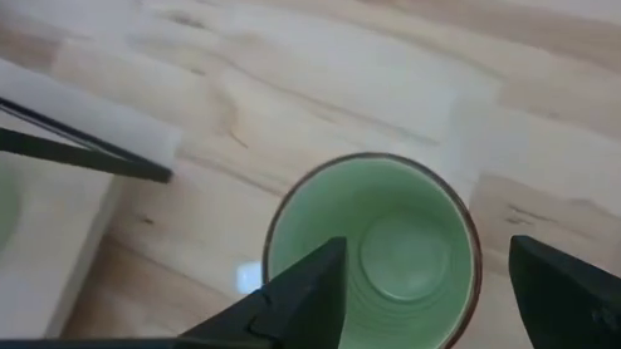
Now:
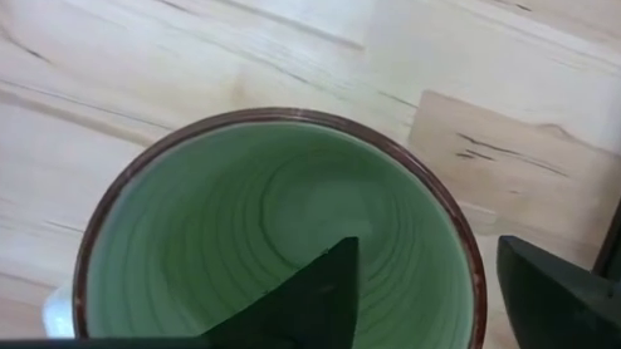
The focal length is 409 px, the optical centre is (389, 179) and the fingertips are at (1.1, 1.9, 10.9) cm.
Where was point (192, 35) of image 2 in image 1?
[334, 135]
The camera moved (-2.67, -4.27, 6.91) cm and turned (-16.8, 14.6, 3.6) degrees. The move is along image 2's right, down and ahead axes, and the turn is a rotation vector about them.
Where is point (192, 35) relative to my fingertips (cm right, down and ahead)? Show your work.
Same point in image 1: (334, 135)
Lens distortion: small
With the camera's turn undone = (334, 135) rotated by (16.8, -14.6, -3.6) degrees = (204, 5)
Disparity in y = 5 - 35 = -30 px
Pixels from centre = 5 - 179 = -174 px
Depth = (focal length * move down - pixels from centre * move ahead) / disparity = (409 * (-4.27) - (-174) * 6.91) / (-30) = (-1746.43 - (-1202.34)) / (-30) = -544.09 / (-30) = 18.1 cm
Right of the camera = (x - centre x) * depth / focal length = (192 - 389) * 18.1 / 409 = -8.7 cm
Down from the camera = (y - centre y) * depth / focal length = (35 - 179) * 18.1 / 409 = -6.4 cm
From the fingertips = (right, down, depth) - fingertips = (-8.7, -6.4, 18.1) - (1.1, 1.9, 10.9) = (-9.8, -8.3, 7.2) cm
Between the fingers? no
